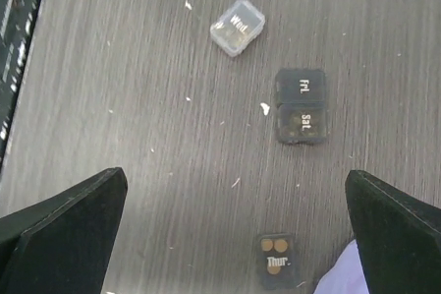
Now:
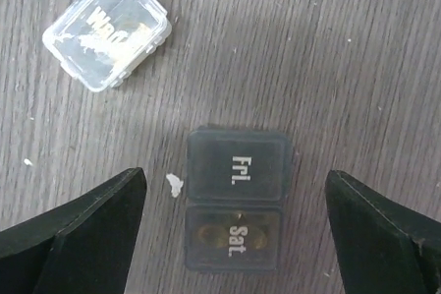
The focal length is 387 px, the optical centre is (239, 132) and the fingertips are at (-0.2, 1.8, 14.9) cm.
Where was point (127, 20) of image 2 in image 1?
[247, 20]
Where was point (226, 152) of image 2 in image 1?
[296, 78]
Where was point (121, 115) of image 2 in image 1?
[236, 73]
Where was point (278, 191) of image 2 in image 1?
[323, 96]
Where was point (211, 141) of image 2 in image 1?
[288, 73]
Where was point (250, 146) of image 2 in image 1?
[307, 74]
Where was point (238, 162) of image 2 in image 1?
[302, 82]
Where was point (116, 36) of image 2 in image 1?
[243, 27]
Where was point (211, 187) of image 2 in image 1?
[290, 96]
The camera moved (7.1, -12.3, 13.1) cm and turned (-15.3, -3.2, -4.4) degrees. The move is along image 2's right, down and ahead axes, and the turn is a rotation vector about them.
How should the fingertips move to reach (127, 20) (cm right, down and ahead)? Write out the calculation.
Same point in image 1: (247, 20)
Lens distortion: small
Corrected for the turn = (247, 20) rotated by (15.3, 3.2, 4.4) degrees = (285, -103)
Disparity in x = 285 - 127 = 158 px
Pixels from centre = 285 - 239 = 46 px
Depth = (focal length * move right - pixels from centre * move ahead) / disparity = (387 * 7.1 - 46 * 13.1) / 158 = (2747.7 - 602.6) / 158 = 2145.1 / 158 = 13.6 cm
Right of the camera = (x - centre x) * depth / focal length = (127 - 239) * 13.6 / 387 = -3.9 cm
Down from the camera = (y - centre y) * depth / focal length = (20 - 132) * 13.6 / 387 = -3.9 cm
Offset = (right, down, depth) - fingertips = (-3.9, -3.9, 13.6) - (-0.2, 1.8, 14.9) = (-3.7, -5.7, -1.3) cm
Between the fingers? no
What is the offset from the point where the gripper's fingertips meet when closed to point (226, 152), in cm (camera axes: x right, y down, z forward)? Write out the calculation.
Same point in image 1: (296, 78)
Lens distortion: small
Corrected for the turn = (296, 78) rotated by (15.3, 3.2, 4.4) degrees = (332, -29)
Disparity in y = -29 - 152 = -181 px
Pixels from centre = -29 - 132 = -161 px
Depth = (focal length * move down - pixels from centre * move ahead) / disparity = (387 * (-12.3) - (-161) * 13.1) / (-181) = (-4760.1 - (-2109.1)) / (-181) = -2651 / (-181) = 14.6 cm
Right of the camera = (x - centre x) * depth / focal length = (226 - 239) * 14.6 / 387 = -0.5 cm
Down from the camera = (y - centre y) * depth / focal length = (152 - 132) * 14.6 / 387 = 0.8 cm
Offset = (right, down, depth) - fingertips = (-0.5, 0.8, 14.6) - (-0.2, 1.8, 14.9) = (-0.3, -1.0, -0.3) cm
Between the fingers? maybe
